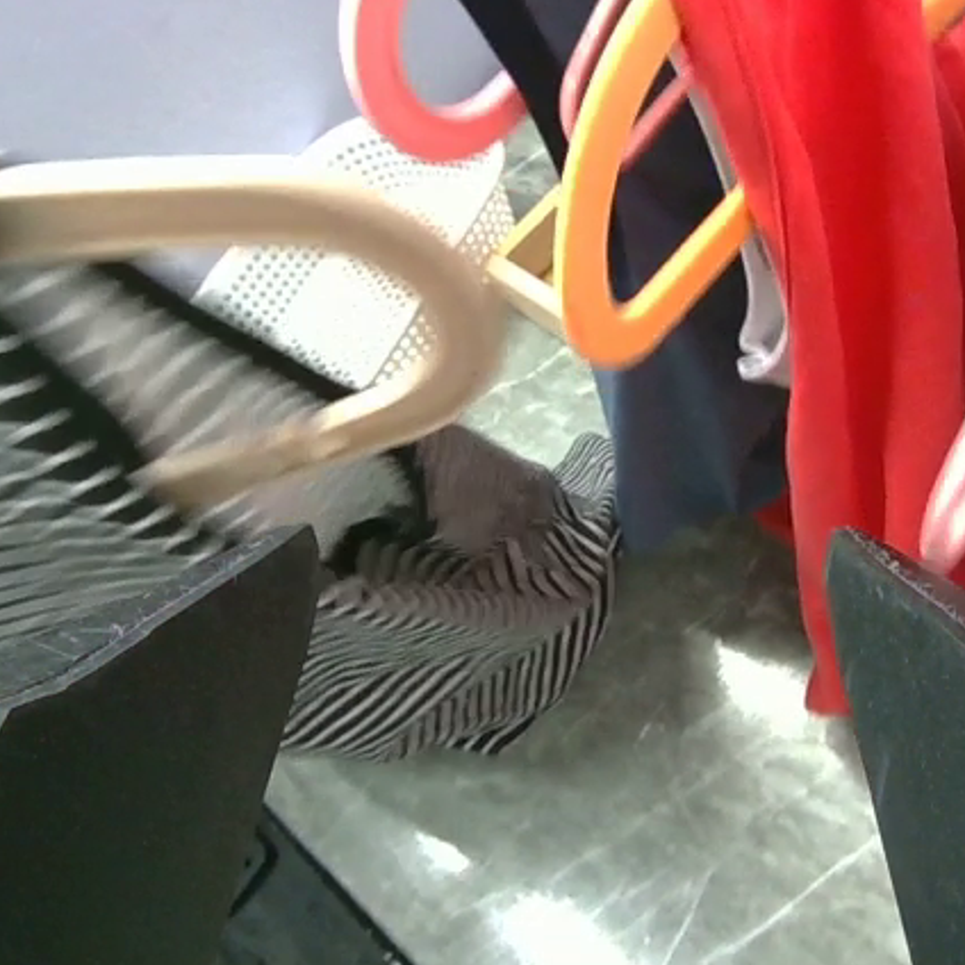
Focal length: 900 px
Q1. Please check if the fingers are aligned to the fabric at pixel (30, 388) within 2 inches. Write 1 for yes and 0 for no.
A1. 0

